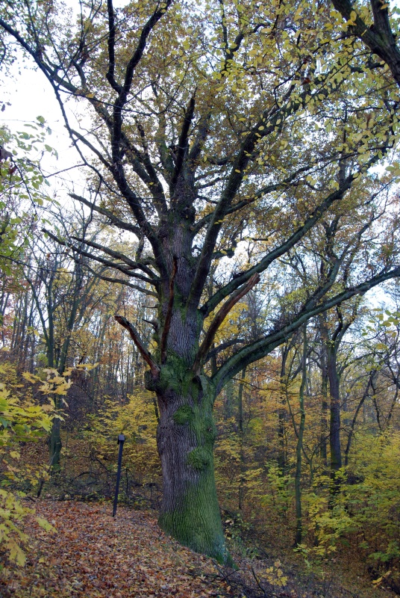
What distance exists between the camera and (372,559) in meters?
10.6

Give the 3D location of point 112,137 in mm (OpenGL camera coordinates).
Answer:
(-1260, 2322, -5562)

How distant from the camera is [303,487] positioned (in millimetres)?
15844

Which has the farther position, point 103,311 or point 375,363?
point 103,311

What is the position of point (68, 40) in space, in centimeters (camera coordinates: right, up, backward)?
(-174, 340, -510)

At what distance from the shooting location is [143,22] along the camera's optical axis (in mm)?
5246

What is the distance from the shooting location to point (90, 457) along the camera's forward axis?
11922mm

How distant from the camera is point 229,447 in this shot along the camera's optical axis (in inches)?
524

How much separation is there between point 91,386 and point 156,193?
14.8 m

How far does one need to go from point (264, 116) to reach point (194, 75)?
1.29 metres

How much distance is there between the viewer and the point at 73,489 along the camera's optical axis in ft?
31.3

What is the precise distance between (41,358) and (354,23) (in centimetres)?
1734

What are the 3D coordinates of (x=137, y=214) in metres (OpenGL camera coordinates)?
(-1.04, 1.40, -6.45)

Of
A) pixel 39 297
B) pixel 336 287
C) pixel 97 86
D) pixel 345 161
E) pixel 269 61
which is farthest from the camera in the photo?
pixel 39 297

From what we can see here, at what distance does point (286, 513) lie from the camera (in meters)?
13.9

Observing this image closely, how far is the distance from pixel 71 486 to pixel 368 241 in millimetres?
9660

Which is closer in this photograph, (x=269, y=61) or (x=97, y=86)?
(x=269, y=61)

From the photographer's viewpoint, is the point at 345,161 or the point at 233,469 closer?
the point at 345,161

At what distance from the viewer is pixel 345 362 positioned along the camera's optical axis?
50.1 feet

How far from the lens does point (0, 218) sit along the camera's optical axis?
599cm

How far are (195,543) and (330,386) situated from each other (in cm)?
1001

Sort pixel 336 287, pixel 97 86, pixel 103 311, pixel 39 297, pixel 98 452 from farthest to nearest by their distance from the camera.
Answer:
pixel 103 311 → pixel 39 297 → pixel 98 452 → pixel 336 287 → pixel 97 86

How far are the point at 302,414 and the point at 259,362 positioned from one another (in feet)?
11.2
